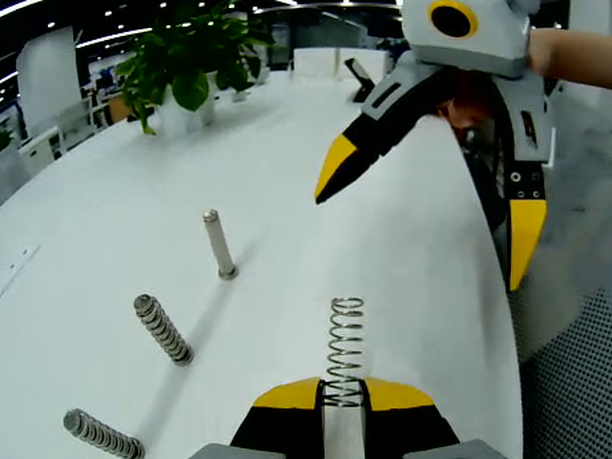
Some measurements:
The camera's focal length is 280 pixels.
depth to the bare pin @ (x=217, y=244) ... 0.206 m
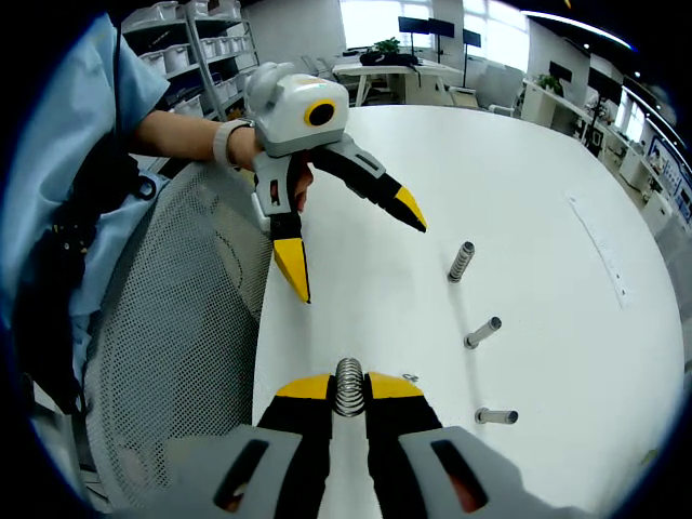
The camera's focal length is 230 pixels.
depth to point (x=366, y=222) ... 0.313 m
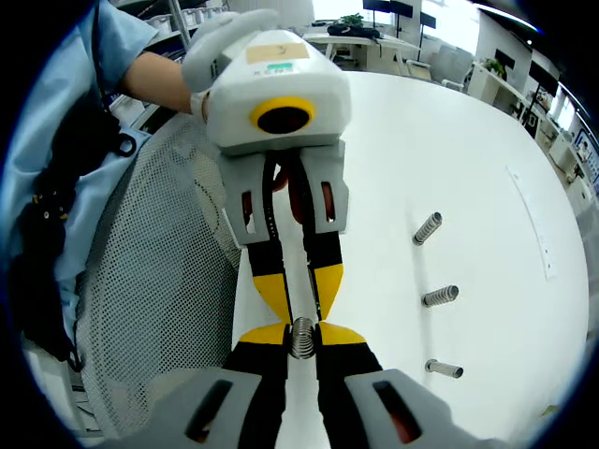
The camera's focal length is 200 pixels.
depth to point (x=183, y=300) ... 0.206 m
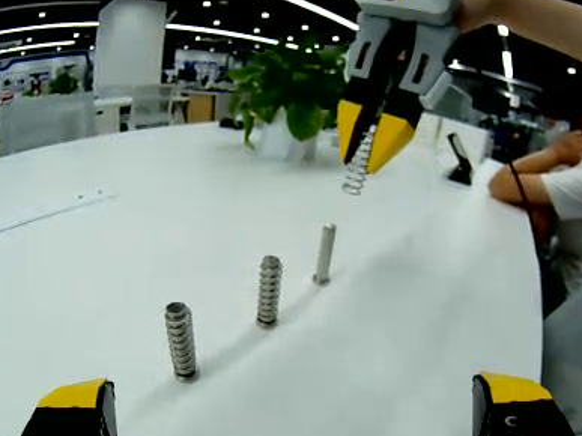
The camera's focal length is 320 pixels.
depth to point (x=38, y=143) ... 0.958 m
